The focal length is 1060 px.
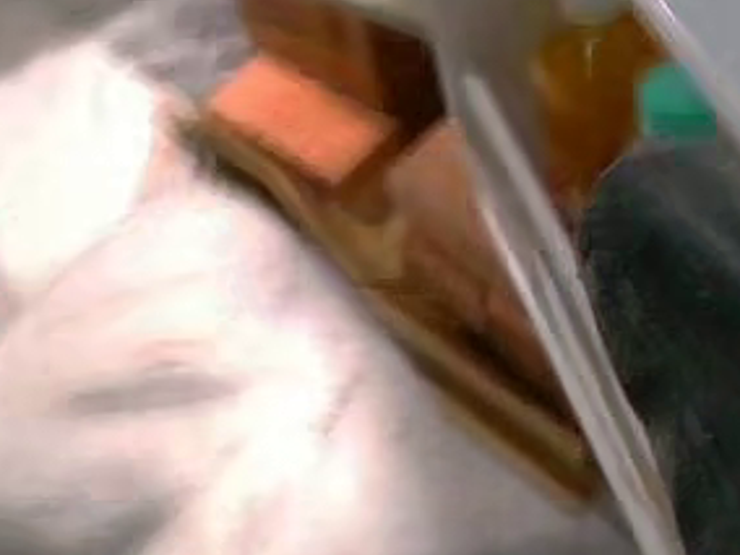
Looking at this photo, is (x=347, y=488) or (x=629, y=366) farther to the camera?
(x=347, y=488)

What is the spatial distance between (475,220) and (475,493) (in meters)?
0.24

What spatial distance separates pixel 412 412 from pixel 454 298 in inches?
4.66

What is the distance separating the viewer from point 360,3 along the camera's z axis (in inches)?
36.66

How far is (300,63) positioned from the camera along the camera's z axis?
1.13 m

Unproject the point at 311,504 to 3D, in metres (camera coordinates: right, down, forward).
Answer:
(-0.054, 0.196, 0.929)

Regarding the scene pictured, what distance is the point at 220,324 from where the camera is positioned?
105.1cm

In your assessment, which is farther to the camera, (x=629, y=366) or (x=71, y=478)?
(x=71, y=478)

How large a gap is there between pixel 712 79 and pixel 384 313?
757 millimetres

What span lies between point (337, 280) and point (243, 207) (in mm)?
156

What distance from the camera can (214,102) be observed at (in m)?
1.15

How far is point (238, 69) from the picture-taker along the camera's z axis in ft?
4.16

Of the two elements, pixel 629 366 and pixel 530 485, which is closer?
pixel 629 366

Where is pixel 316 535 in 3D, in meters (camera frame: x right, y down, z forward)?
(-0.049, 0.219, 0.913)

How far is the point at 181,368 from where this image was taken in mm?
1030

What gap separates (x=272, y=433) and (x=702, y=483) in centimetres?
90.1

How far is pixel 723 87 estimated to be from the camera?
0.27 m

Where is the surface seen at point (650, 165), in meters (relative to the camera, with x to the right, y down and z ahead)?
(0.024, -0.010, 0.096)

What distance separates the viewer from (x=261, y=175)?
3.671ft

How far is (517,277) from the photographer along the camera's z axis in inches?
26.64
